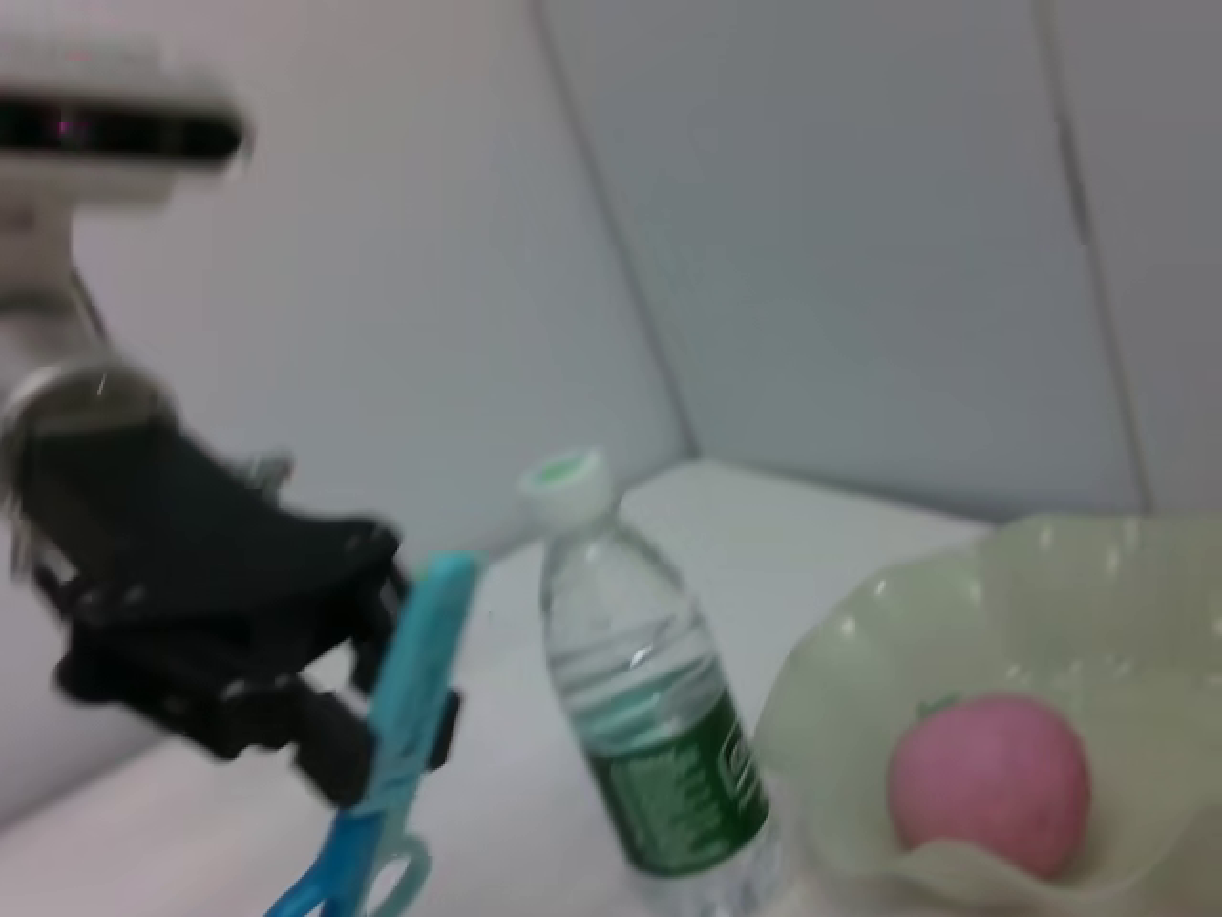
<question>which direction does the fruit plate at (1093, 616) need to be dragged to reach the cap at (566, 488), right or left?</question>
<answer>Left.</answer>
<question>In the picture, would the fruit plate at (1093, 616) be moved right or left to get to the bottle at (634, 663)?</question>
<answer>Left.</answer>
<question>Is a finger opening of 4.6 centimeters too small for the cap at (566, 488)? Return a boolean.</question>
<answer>False</answer>
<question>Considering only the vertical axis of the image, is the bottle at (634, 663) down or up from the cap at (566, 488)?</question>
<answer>Down.</answer>
